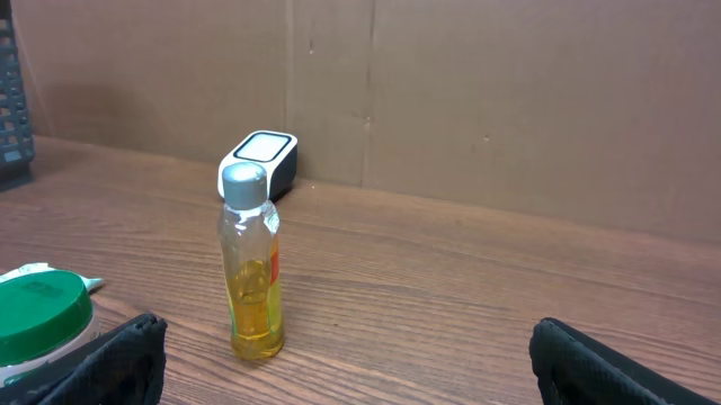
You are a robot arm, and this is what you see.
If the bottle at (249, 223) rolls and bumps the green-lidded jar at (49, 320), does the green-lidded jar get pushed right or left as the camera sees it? left
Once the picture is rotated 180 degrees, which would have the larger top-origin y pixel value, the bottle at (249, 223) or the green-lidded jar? the bottle
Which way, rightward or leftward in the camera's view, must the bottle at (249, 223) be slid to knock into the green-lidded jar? leftward
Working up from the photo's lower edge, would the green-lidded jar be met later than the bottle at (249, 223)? no
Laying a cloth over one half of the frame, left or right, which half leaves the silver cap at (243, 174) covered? left
